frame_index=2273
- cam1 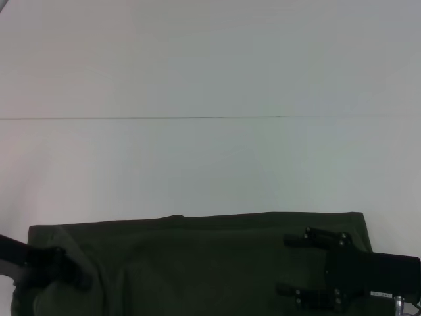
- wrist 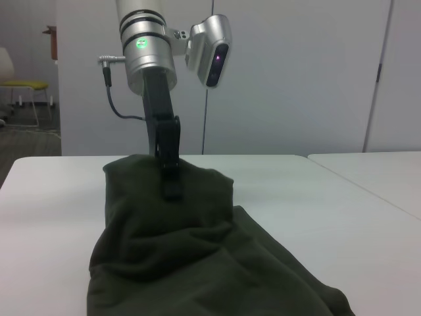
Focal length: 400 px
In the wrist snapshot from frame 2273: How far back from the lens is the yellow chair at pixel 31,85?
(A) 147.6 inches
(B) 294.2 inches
A
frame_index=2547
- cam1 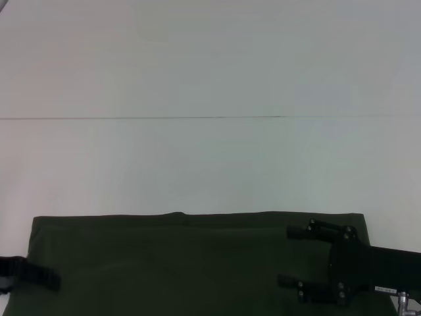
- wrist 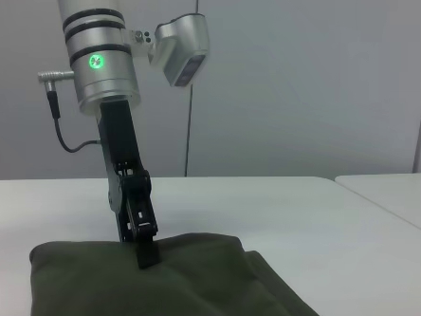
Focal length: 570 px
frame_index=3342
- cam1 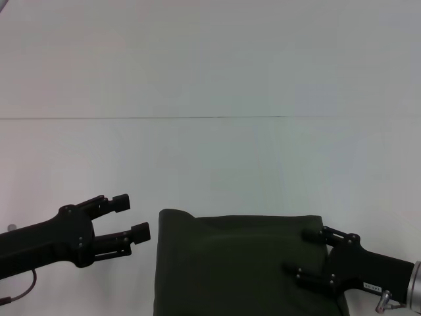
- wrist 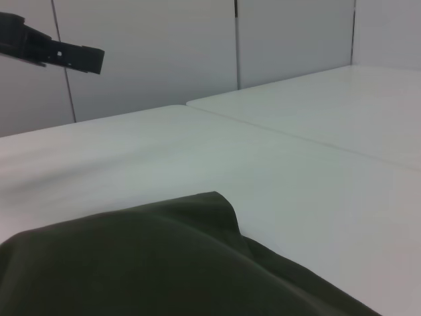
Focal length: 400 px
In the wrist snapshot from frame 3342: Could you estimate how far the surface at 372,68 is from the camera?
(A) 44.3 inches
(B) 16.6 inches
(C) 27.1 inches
A
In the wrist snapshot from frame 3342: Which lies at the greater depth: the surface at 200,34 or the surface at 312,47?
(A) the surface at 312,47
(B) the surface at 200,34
A
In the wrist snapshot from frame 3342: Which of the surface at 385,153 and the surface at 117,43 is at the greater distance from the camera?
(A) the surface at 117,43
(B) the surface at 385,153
A
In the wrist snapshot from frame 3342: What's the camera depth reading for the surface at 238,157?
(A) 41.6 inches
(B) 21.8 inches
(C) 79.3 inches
B
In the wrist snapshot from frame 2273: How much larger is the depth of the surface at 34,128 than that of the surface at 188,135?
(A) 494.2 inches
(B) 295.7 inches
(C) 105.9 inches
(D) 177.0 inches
C
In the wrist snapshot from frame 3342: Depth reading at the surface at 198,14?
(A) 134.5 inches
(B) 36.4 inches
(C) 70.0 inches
B
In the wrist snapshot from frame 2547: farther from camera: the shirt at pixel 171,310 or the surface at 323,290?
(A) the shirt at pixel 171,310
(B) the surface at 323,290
B
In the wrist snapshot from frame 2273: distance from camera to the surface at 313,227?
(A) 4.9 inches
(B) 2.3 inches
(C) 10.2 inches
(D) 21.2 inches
D
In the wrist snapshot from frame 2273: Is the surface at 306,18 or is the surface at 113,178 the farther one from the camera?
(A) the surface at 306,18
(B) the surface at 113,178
A
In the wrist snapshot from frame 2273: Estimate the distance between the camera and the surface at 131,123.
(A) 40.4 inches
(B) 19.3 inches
A
